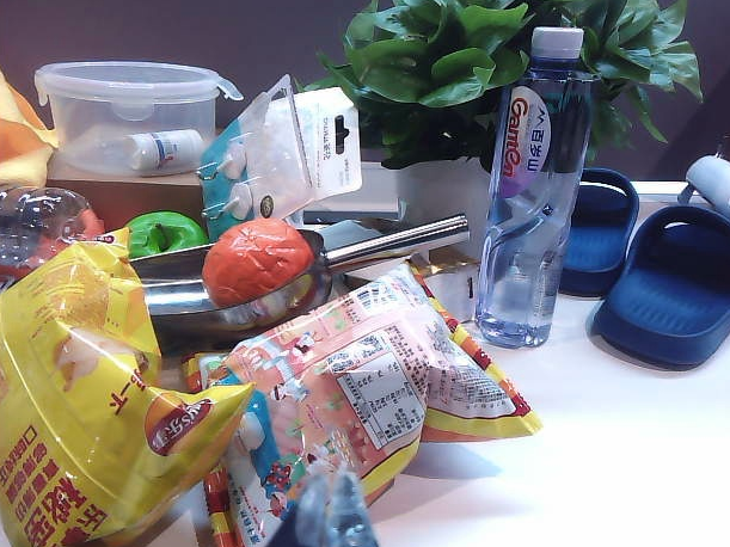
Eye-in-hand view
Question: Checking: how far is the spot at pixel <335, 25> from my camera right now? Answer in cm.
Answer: About 66.8 cm.

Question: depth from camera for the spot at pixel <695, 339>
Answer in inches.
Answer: I'd say 15.9 in.

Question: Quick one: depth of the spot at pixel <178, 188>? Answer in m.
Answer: 0.497 m or so.

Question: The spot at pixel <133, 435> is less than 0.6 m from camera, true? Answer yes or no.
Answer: yes

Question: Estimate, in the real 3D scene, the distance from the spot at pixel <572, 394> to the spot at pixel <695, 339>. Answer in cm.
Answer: roughly 10.9 cm

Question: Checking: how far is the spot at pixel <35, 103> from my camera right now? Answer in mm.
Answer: I'd estimate 705 mm.

